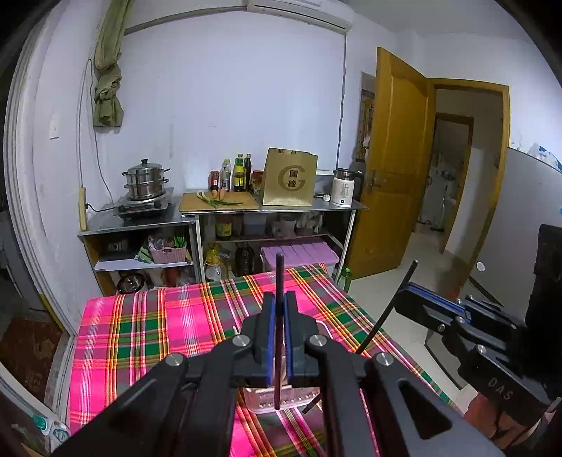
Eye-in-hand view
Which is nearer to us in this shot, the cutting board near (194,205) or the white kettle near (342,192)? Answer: the cutting board
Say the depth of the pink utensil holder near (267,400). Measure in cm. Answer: approx. 28.0 centimeters
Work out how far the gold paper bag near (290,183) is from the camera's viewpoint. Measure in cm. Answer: approx. 116.7 centimeters
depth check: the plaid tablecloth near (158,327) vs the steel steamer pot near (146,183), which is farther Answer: the steel steamer pot
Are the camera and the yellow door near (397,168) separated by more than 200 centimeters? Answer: no
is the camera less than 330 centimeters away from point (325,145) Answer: yes
